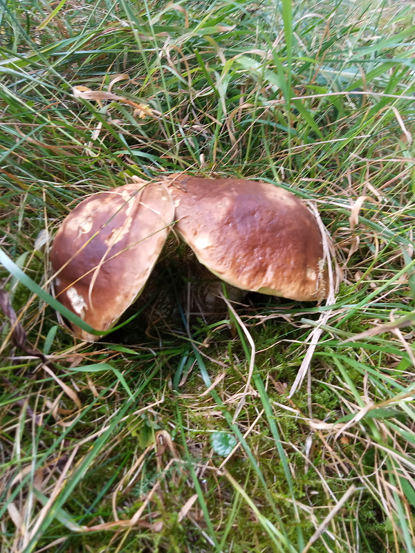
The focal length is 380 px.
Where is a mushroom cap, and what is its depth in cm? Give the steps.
Position in the image: (252, 235)
Endpoints: (167, 182), (325, 280)
Size in the image = √((325 − 167)² + (280 − 182)²) = 186 px
True size ≈ 14.7 cm
Distance from the camera = focal length × true size ÷ size in the image = 380 × 14.7 ÷ 186 = 30.0 cm
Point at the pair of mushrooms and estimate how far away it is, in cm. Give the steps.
Position in the image: (204, 222)
Endpoints: (50, 255), (318, 230)
Size in the image = √((318 − 50)² + (255 − 230)²) = 269 px
True size ≈ 21.2 cm
Distance from the camera = focal length × true size ÷ size in the image = 380 × 21.2 ÷ 269 = 29.9 cm
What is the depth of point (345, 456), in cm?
28.4
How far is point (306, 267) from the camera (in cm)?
31.1
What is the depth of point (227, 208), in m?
0.297
